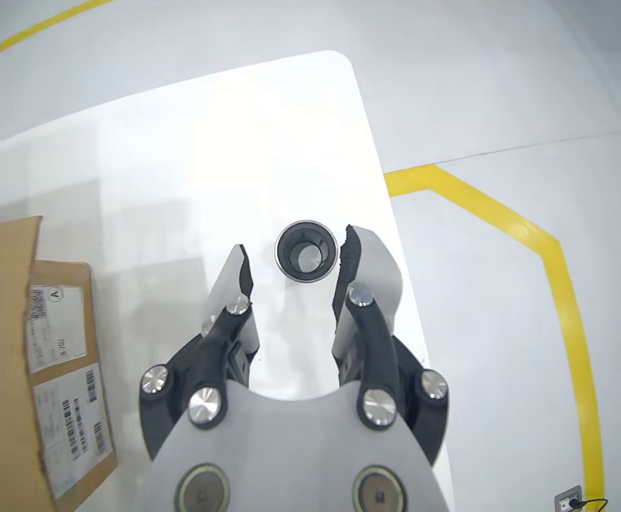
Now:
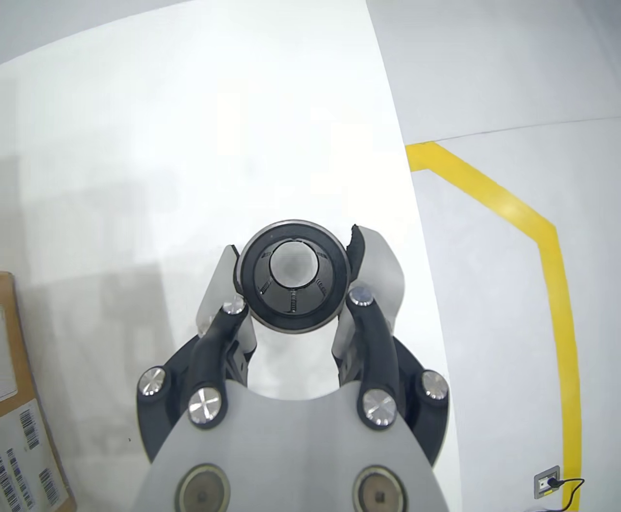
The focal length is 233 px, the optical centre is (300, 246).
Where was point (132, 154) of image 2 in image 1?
[183, 180]
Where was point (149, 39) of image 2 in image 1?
[196, 99]
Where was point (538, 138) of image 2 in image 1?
[535, 157]
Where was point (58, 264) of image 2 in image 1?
[125, 259]
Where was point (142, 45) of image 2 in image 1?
[191, 104]
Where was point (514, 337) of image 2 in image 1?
[524, 350]
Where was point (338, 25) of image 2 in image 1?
[330, 87]
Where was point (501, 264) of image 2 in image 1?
[506, 277]
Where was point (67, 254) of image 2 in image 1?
[133, 251]
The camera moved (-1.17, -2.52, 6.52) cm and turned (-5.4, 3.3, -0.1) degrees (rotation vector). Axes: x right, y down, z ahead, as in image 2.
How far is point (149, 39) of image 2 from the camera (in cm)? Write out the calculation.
In image 1: (196, 99)
Lens distortion: too large to triangulate
Depth by eye ≈ 19.0 cm
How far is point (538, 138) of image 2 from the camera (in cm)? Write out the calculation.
In image 1: (535, 157)
Lens distortion: too large to triangulate
Depth by eye ≈ 81.1 cm
